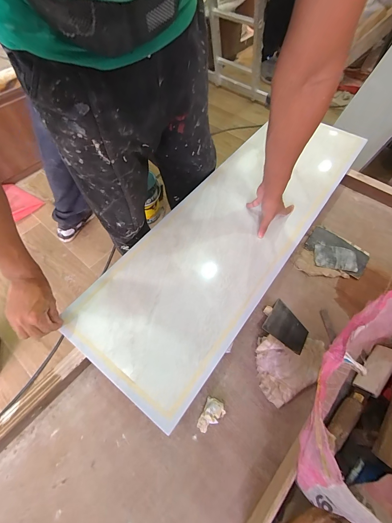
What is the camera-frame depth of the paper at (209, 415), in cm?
49.4
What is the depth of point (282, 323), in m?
0.585
